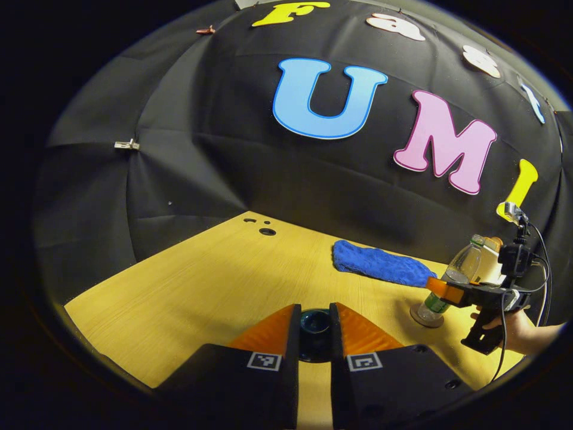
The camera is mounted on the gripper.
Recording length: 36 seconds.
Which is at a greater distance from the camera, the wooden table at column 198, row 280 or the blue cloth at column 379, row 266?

The blue cloth.

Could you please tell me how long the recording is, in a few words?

36 seconds

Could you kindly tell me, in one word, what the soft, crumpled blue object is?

Cloth

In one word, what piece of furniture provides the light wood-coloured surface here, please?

Table

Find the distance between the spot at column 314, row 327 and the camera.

About 0.113 m.

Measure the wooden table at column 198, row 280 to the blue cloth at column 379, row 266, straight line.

About 0.438 m.

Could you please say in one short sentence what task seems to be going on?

Someone seems to be handling a clear bottle with a hand-held gripper.

